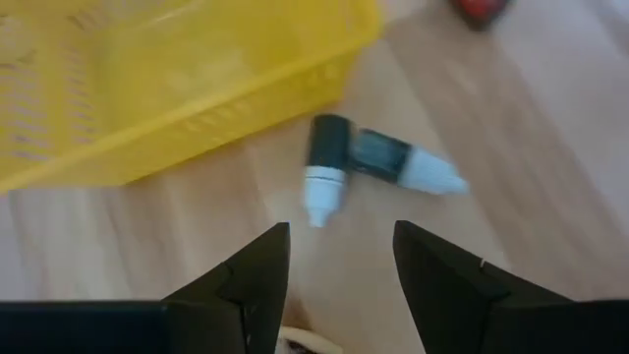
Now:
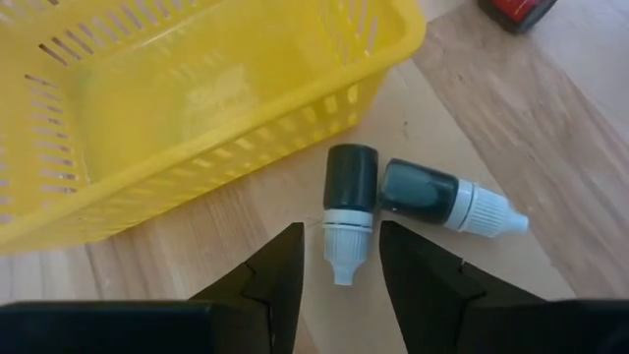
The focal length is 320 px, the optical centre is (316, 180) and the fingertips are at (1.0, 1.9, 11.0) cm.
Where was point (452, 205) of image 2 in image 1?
[405, 167]
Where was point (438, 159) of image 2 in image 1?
[401, 131]
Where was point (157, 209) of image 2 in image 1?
[168, 161]
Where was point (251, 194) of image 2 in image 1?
[248, 152]
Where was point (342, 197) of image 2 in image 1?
[321, 157]
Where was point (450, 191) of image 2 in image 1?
[404, 156]
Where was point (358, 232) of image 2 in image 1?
[332, 184]
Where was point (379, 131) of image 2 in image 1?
[357, 105]
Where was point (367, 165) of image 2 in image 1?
[341, 132]
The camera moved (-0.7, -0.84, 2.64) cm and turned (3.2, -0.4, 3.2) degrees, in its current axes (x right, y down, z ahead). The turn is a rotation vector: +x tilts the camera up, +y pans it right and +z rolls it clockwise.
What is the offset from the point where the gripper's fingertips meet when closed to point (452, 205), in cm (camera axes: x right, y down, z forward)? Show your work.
Match in image 1: (405, 167)
Lens distortion: small
Corrected for the turn = (405, 167) rotated by (-3.2, 0.4, -3.2) degrees = (407, 180)
Disparity in x = 407 - 452 = -45 px
Pixels from centre = 407 - 316 = 91 px
Depth = (focal length * move right - pixels from centre * move ahead) / disparity = (320 * (-0.7) - 91 * 2.64) / (-45) = (-224 - 240.24) / (-45) = -464.24 / (-45) = 10.3 cm
Right of the camera = (x - centre x) * depth / focal length = (452 - 316) * 10.3 / 320 = 4.4 cm
Down from the camera = (y - centre y) * depth / focal length = (205 - 180) * 10.3 / 320 = 0.8 cm
Offset = (right, down, depth) - fingertips = (4.4, 0.8, 10.3) - (1.0, 1.9, 11.0) = (3.4, -1.1, -0.7) cm
Is that point where the fingertips would close? maybe
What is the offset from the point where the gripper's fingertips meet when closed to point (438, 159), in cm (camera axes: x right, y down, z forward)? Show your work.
Match in image 1: (401, 131)
Lens distortion: small
Corrected for the turn = (401, 131) rotated by (-3.2, 0.4, -3.2) degrees = (400, 144)
Disparity in x = 400 - 438 = -38 px
Pixels from centre = 400 - 316 = 84 px
Depth = (focal length * move right - pixels from centre * move ahead) / disparity = (320 * (-0.7) - 84 * 2.64) / (-38) = (-224 - 221.76) / (-38) = -445.76 / (-38) = 11.7 cm
Right of the camera = (x - centre x) * depth / focal length = (438 - 316) * 11.7 / 320 = 4.5 cm
Down from the camera = (y - centre y) * depth / focal length = (159 - 180) * 11.7 / 320 = -0.8 cm
Offset = (right, down, depth) - fingertips = (4.5, -0.8, 11.7) - (1.0, 1.9, 11.0) = (3.5, -2.7, 0.7) cm
Is that point where the fingertips would close? no
